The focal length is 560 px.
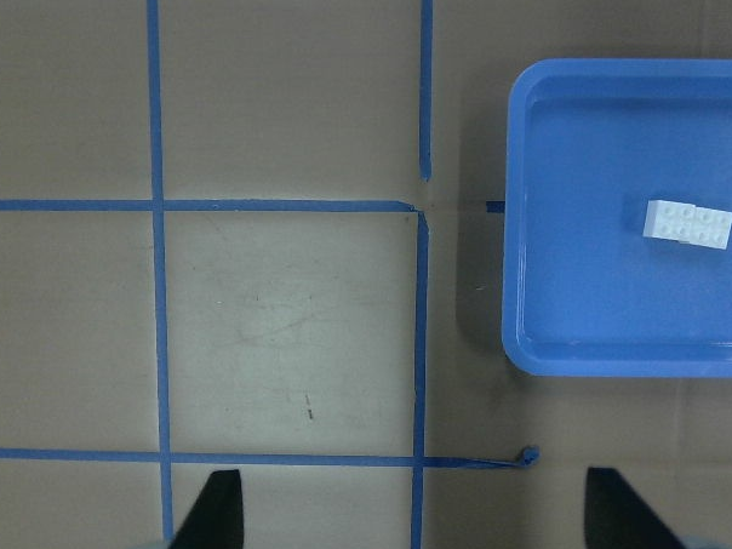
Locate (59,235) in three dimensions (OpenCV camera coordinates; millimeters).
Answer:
(-282, -36, 521)

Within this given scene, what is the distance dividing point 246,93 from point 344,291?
0.646 ft

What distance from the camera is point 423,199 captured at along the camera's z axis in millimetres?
505

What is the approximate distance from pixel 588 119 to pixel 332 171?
22.9cm

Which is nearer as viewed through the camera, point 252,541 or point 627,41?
point 627,41

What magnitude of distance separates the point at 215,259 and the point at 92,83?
19.1 centimetres

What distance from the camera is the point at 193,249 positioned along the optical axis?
51.8cm

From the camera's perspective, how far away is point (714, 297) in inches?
19.77

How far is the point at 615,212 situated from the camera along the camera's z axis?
1.633 feet

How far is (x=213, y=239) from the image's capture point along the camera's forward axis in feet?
1.693

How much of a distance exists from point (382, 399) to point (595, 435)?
202mm

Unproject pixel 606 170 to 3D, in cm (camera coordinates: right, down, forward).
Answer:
(21.2, -9.2, 49.4)

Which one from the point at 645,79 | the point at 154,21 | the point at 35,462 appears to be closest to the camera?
the point at 645,79

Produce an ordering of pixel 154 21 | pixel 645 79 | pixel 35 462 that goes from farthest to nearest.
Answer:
pixel 35 462 → pixel 154 21 → pixel 645 79

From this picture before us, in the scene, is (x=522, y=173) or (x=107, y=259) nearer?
(x=522, y=173)

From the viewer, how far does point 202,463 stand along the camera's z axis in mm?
540

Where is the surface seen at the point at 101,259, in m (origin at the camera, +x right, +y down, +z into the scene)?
(-0.244, -0.013, 0.522)

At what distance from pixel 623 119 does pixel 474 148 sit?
131 millimetres

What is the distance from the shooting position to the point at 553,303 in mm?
509

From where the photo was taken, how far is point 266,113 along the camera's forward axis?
1.647 feet

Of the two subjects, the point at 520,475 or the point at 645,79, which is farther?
the point at 520,475

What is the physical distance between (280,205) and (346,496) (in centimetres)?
28.2

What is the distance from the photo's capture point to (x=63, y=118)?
509mm
